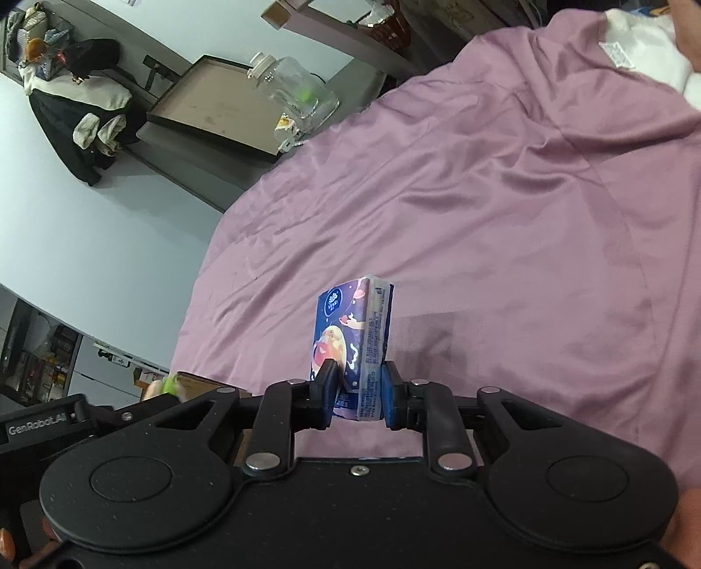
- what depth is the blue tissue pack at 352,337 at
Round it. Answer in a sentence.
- The blue tissue pack at 352,337 sits about 0.14 metres away.
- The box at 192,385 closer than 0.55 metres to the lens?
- yes
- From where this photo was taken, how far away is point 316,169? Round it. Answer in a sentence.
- Its depth is about 0.45 metres.
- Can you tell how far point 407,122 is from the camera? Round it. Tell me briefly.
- Roughly 0.33 metres from the viewpoint.
